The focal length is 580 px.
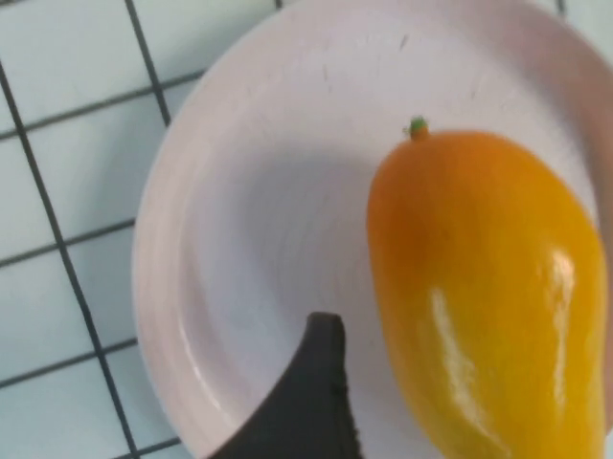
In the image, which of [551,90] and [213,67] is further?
[551,90]

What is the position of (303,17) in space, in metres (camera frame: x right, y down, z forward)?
(0.000, -0.071, 0.188)

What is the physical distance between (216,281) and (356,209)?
56 millimetres

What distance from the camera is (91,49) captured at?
19.8cm

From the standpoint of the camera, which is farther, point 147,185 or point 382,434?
point 382,434

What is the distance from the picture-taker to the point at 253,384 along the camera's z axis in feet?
0.690

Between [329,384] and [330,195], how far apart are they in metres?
0.125

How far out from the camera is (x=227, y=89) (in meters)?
0.192

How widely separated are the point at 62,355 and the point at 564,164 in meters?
0.192

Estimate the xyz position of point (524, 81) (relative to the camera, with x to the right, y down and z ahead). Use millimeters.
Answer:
(77, -54, 203)

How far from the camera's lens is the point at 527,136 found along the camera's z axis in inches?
8.11

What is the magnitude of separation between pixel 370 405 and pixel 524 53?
0.446ft

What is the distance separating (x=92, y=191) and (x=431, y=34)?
0.129 meters

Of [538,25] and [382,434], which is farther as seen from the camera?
[382,434]

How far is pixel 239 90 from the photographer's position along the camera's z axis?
19.4 centimetres

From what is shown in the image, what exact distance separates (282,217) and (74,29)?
95mm

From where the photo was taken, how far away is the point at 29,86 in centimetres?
19.9

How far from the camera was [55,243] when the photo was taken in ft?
0.671

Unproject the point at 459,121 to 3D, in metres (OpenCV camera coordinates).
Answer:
(0.055, -0.041, 0.204)

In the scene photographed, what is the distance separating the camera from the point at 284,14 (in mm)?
184

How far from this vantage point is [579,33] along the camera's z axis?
18.6 cm
